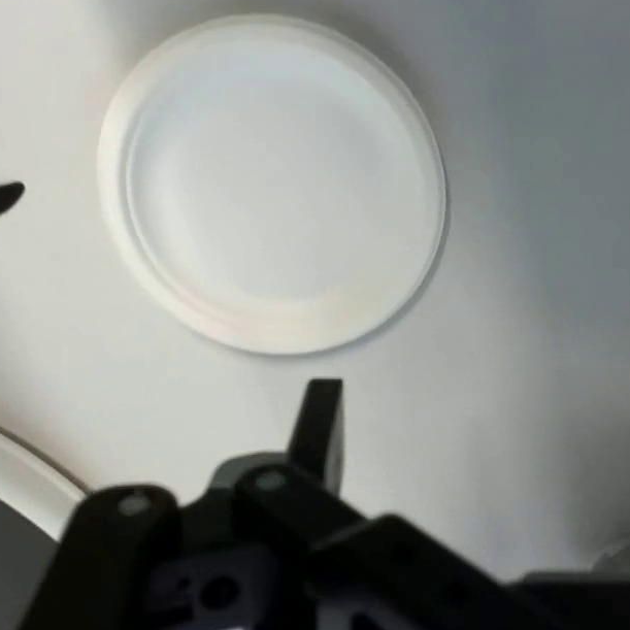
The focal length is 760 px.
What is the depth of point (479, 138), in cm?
33.3
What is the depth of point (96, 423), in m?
0.399
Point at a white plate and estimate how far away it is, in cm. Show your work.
Position in the image: (271, 168)
Edges: (101, 184), (443, 184)
Apparent span = 443 - 101 = 342 px
Actual span ≈ 15.0 cm
Distance from the camera = focal length · actual span / apparent span = 760 · 15.0 / 342 = 33.3 cm
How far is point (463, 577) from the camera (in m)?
0.087
